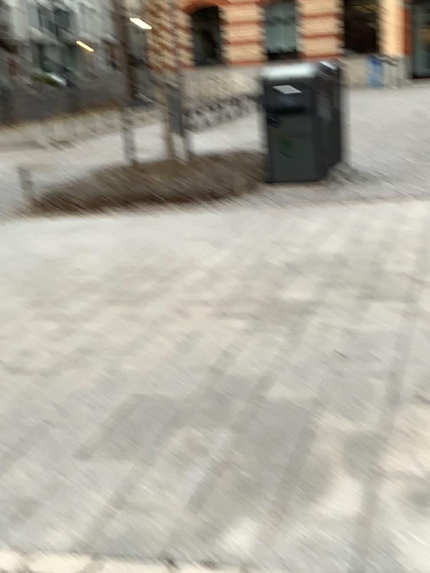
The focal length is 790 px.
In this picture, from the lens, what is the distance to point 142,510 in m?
2.77

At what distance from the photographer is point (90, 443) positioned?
11.0 ft

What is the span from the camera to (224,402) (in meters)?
3.63

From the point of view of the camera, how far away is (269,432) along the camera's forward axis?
129 inches

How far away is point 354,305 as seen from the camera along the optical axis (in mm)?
4611

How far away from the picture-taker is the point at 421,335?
4.09 m

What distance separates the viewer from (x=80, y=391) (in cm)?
401

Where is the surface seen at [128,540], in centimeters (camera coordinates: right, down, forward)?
(-28, 83, 260)

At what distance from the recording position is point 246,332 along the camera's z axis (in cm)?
449

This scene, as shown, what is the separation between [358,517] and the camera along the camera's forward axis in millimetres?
2570
